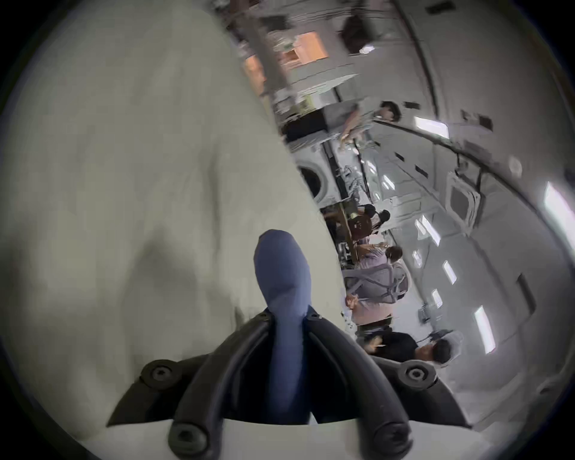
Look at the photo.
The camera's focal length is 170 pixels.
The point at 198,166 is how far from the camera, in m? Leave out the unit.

0.18

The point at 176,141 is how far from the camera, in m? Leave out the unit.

0.15

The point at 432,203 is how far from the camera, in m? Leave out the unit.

5.40

